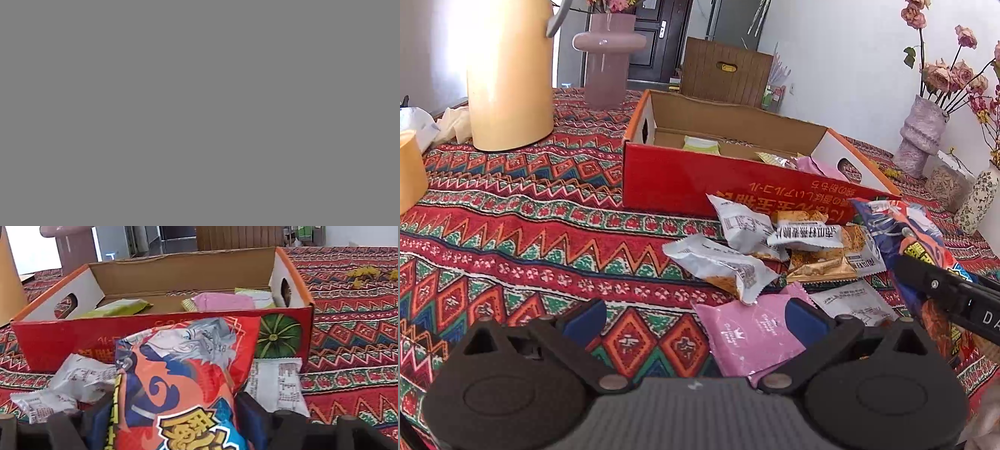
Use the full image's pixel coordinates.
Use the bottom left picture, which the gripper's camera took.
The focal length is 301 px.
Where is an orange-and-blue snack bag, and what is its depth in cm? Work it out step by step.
Position in the image: (190, 399)
Opposite edges: (118, 399), (234, 399)
Size in pixels = 234 - 118 = 116 px
Real size ≈ 4.6 cm
Depth = focal length · real size / size in pixels = 301 · 4.6 / 116 = 11.9 cm
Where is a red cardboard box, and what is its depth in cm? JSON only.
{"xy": [83, 335], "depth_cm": 29.5}
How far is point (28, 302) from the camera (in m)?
0.60
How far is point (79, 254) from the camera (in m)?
0.62
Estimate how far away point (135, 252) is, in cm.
378.0
